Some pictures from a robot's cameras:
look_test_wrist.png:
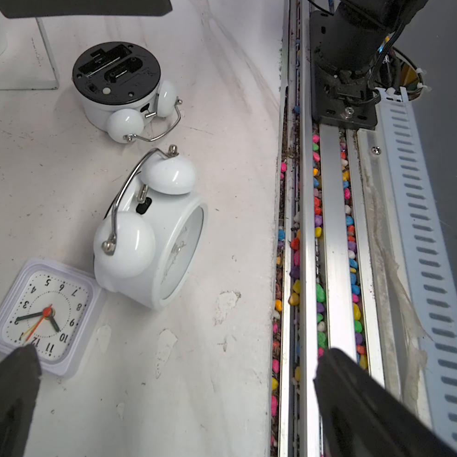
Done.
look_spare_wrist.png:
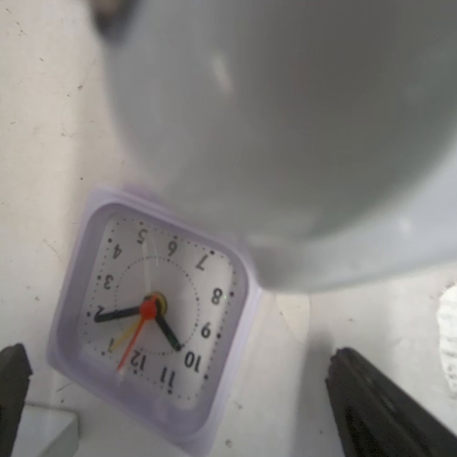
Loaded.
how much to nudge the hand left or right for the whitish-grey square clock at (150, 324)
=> 0.4 inches left
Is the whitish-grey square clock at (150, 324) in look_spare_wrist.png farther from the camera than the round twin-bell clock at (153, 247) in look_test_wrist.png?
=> No
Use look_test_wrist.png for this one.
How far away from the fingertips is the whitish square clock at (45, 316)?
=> 6.2 inches
